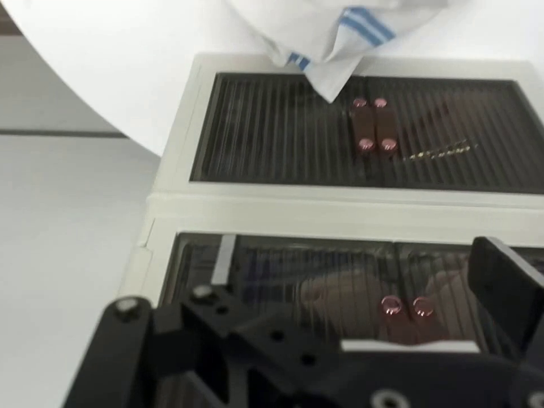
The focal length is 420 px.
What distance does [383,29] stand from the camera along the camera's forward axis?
1.613 feet

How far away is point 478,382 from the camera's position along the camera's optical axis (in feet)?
0.285

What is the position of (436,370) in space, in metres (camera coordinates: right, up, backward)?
(0.036, -0.036, -0.090)

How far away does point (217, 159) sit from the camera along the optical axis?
0.450m

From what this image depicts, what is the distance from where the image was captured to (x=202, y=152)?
457mm

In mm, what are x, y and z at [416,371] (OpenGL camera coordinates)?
(31, -36, -90)

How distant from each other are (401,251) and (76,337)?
0.541m

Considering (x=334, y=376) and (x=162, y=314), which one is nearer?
(x=334, y=376)

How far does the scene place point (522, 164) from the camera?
0.439 meters

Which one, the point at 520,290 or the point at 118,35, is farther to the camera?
the point at 118,35

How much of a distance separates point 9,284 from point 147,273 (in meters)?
0.506

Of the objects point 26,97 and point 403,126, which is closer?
point 403,126

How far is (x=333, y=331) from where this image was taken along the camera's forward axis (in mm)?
327

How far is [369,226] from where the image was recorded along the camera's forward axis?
0.386m

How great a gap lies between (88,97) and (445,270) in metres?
0.589

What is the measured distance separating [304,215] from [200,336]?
29.1 cm

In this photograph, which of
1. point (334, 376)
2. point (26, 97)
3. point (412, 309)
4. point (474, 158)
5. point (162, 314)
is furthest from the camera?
point (26, 97)

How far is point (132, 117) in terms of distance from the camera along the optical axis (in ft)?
2.267

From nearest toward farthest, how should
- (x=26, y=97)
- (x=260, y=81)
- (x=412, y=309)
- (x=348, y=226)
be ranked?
(x=412, y=309) < (x=348, y=226) < (x=260, y=81) < (x=26, y=97)

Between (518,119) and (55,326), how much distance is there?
2.396ft

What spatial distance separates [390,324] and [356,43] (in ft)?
1.036

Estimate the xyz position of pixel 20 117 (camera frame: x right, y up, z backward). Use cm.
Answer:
(-61.1, 21.0, -101.5)

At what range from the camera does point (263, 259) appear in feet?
1.225
